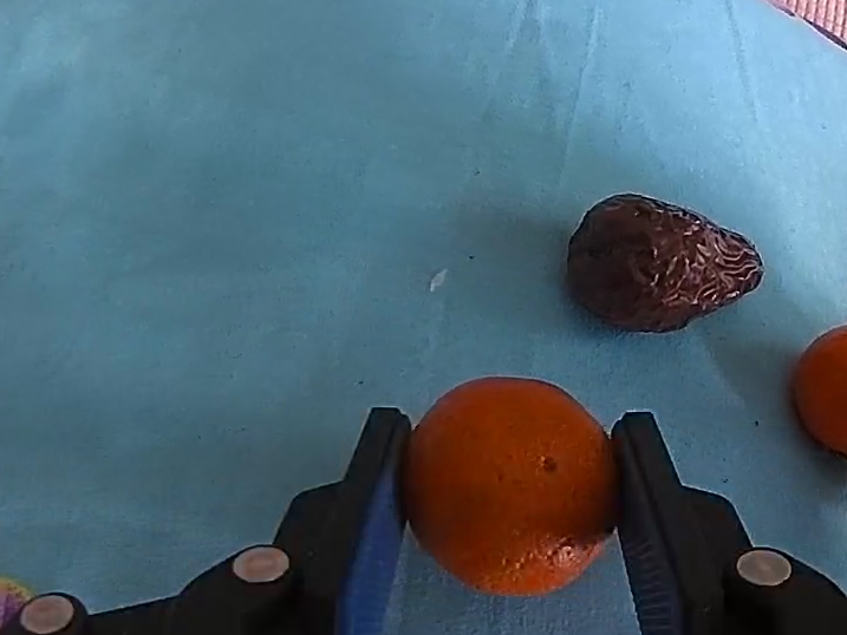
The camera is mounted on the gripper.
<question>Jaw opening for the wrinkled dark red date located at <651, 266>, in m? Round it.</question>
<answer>0.03 m</answer>
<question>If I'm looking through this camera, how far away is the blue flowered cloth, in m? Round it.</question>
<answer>0.14 m</answer>
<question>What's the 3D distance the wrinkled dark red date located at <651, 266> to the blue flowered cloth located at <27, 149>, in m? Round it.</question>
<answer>0.15 m</answer>
